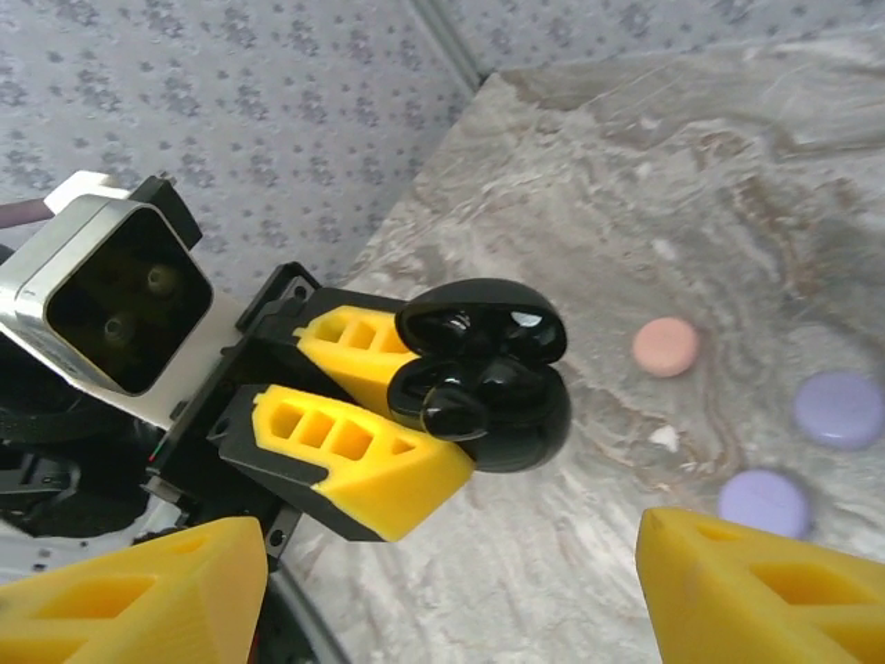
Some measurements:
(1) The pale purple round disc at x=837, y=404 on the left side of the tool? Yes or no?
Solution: No.
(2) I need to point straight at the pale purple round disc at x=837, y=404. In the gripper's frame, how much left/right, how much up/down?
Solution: 24.2 centimeters to the right, 10.9 centimeters down.
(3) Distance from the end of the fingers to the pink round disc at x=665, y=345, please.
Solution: 36.7 centimeters.
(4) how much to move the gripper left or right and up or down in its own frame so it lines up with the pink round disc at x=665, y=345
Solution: 17.2 centimeters to the right, 11.5 centimeters down.
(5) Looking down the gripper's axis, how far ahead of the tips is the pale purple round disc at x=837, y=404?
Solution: 20.9 centimeters.
